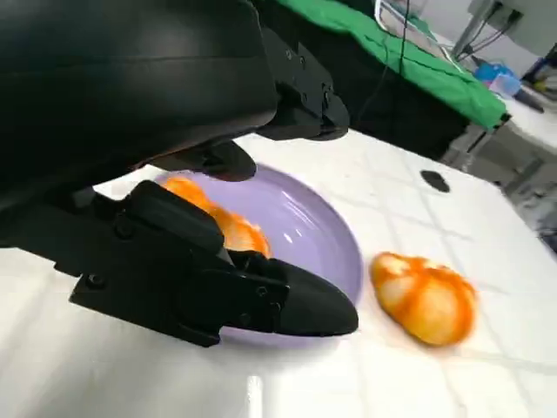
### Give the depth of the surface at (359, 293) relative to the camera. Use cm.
29.2 centimeters.

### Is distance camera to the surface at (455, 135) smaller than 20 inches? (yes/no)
No.

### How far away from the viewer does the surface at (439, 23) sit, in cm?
208.3 centimeters.

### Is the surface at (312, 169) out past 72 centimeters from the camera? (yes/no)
No.

